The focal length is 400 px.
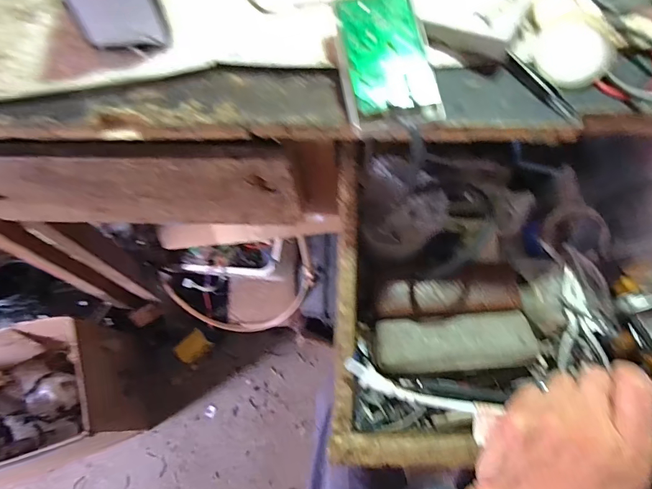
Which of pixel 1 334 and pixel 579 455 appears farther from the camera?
pixel 1 334

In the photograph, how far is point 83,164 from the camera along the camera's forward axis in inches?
16.11

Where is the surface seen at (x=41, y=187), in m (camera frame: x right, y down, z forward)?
(-0.302, -0.060, 0.456)

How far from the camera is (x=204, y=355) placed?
3.469 feet

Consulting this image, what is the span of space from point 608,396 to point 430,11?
12.40 inches

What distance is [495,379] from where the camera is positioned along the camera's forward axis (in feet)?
1.266

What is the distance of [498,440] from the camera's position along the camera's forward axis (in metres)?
0.263

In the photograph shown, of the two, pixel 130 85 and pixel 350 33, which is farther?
pixel 130 85

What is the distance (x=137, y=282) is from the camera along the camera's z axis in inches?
33.72

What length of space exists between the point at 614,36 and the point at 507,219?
186 mm

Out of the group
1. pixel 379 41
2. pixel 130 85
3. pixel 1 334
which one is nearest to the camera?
pixel 379 41

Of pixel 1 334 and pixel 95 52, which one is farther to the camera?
pixel 1 334

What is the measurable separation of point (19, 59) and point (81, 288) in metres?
0.686

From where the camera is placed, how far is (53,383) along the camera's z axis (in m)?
0.917

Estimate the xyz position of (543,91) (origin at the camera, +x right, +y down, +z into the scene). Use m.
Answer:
(0.165, -0.115, 0.296)

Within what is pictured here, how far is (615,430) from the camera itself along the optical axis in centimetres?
23.2

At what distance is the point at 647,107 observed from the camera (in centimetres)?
28.8

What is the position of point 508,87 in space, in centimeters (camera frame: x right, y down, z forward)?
(14.1, -12.1, 30.5)

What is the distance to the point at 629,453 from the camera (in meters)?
0.225

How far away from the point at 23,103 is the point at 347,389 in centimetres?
33.4

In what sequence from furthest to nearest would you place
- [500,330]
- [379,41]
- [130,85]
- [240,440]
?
[240,440] → [500,330] → [130,85] → [379,41]

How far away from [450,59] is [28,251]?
30.91 inches

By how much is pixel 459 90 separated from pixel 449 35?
0.045 m
